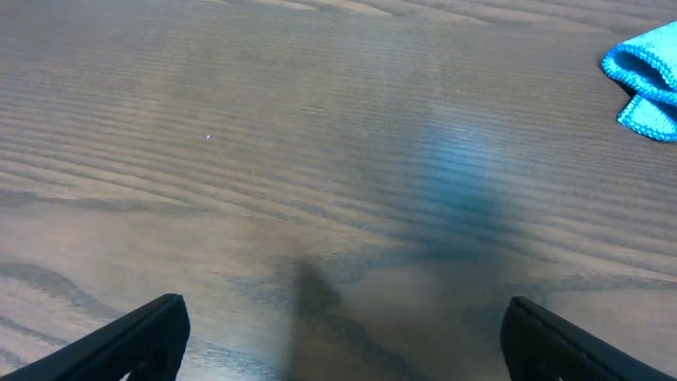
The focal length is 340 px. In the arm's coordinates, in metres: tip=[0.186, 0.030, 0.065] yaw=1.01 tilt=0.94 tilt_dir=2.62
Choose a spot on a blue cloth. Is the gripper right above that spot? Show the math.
Blue cloth: pixel (640, 62)
Going straight down, the gripper lands at: (345, 338)
Offset right in the picture ≈ 0.182 m
Offset up in the picture ≈ 0.156 m
Picture right, in the arm's axes = (cos(yaw), sin(yaw)) = (cos(1.01), sin(1.01)) = (0.532, 0.847)
Picture up, in the arm's axes = (-sin(yaw), cos(yaw)) = (-0.847, 0.532)
Move = offset right · picture right + offset up · picture up = 0.182 · (0.532, 0.847) + 0.156 · (-0.847, 0.532) = (-0.035, 0.237) m
Target = tip + move = (0.186, 0.030) + (-0.035, 0.237) = (0.151, 0.267) m
Length of the move = √((-0.035)² + 0.237²) = 0.240 m
Lined up (within 0.02 m)? 0.240 ≥ 0.02, so no
